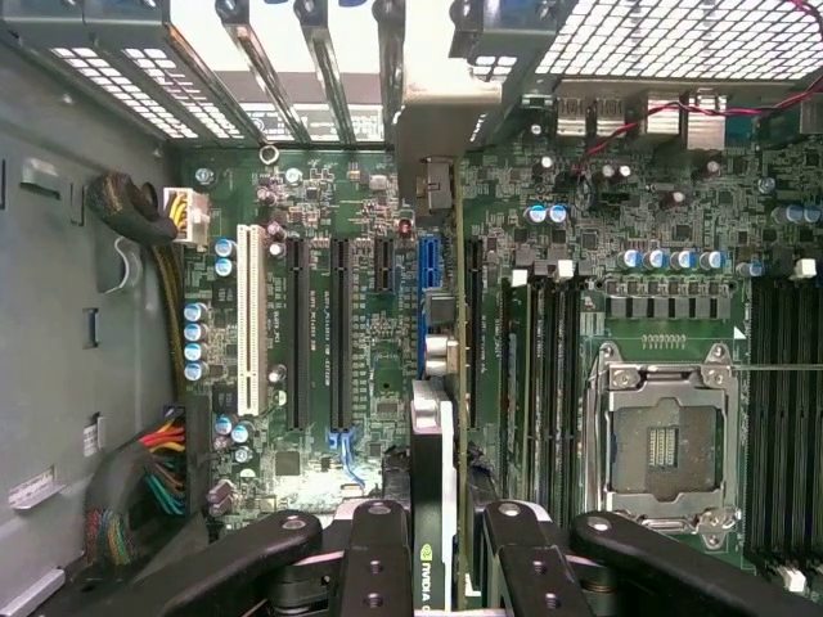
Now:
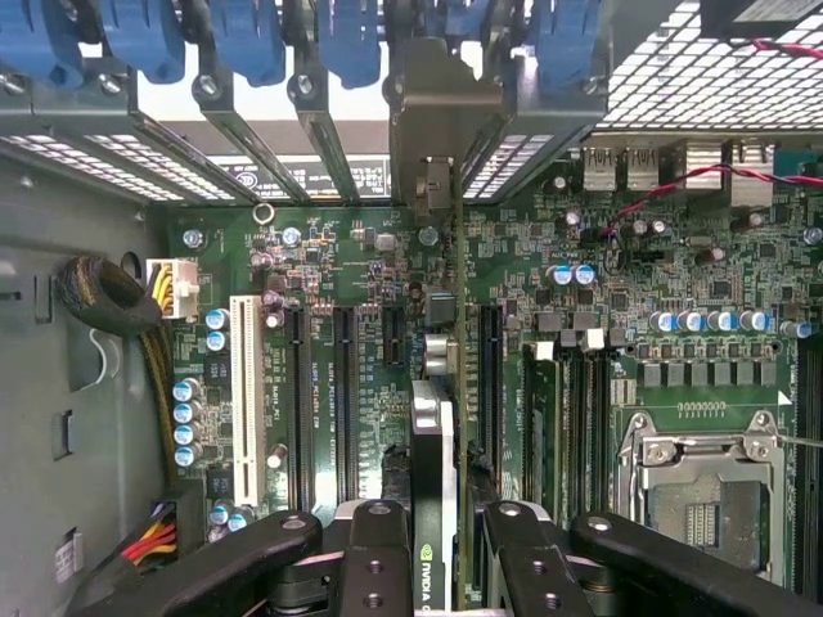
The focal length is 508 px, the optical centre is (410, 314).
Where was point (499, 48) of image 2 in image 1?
out of view
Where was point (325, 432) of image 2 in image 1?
[321, 354]
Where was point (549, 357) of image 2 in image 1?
[523, 283]
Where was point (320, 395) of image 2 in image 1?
[317, 320]
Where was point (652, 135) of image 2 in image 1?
[616, 83]
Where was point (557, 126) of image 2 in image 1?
[518, 48]
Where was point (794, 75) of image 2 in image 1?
[727, 16]
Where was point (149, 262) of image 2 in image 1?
[166, 190]
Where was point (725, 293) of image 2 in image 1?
[687, 236]
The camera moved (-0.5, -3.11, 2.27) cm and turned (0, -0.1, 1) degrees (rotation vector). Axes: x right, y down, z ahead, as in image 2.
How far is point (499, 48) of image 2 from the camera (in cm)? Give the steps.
In image 1: out of view, so can't triangulate
Estimated depth ~ 10.7 cm
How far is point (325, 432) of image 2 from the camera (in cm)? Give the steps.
In image 1: (321, 354)
Lens distortion: small
With the camera's turn undone = (321, 354) rotated by (0, 0.1, -1) degrees = (323, 356)
Parallax in y = 356 - 432 = -76 px
Pixels from centre = 356 - 314 = 42 px
Depth = (focal length * move down - pixels from centre * move ahead) / parallax = (508 * (-3.11) - 42 * 2.27) / (-76) = (-1579.88 - 95.34) / (-76) = -1675.22 / (-76) = 22.0 cm
